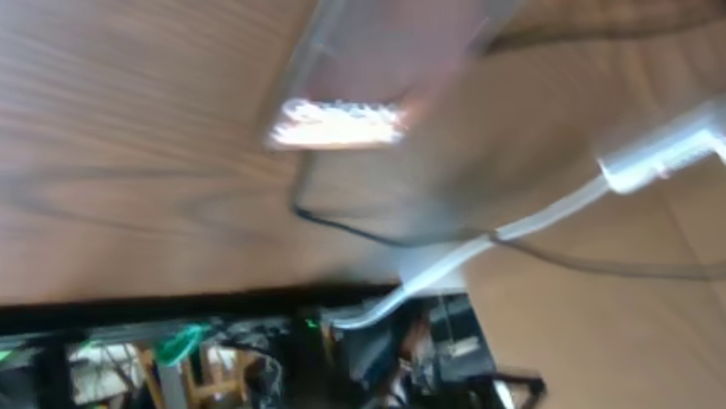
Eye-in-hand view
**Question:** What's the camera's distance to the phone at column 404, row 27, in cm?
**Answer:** I'd estimate 23.8 centimetres.

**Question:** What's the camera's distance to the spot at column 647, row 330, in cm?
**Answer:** I'd estimate 83.0 centimetres.

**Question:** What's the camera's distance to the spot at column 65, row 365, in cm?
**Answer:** I'd estimate 43.2 centimetres.

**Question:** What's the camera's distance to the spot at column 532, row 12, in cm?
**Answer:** I'd estimate 25.7 centimetres.

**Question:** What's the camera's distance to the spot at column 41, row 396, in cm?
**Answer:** I'd estimate 42.1 centimetres.

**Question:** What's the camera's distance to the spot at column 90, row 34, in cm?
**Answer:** I'd estimate 19.0 centimetres.

